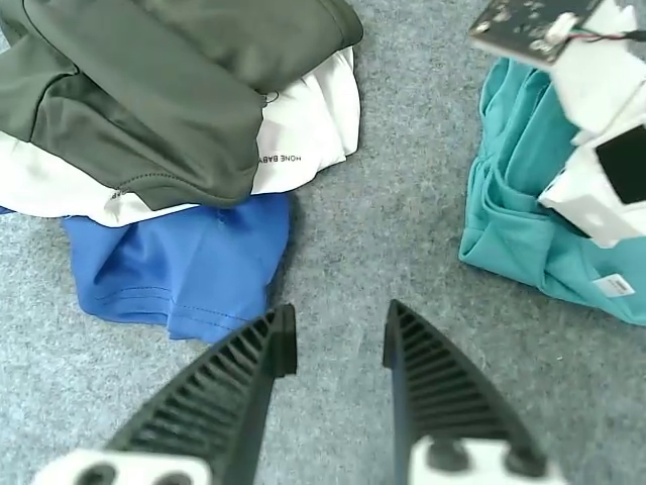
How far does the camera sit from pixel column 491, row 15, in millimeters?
Roughly 179mm.
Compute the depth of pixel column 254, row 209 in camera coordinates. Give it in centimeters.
The depth is 27.0cm.
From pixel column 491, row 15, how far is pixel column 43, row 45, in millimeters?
About 237mm.
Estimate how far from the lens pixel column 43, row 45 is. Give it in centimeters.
25.7cm, roughly.
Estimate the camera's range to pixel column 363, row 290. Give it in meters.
About 0.287m.
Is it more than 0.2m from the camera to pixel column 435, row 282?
Yes.
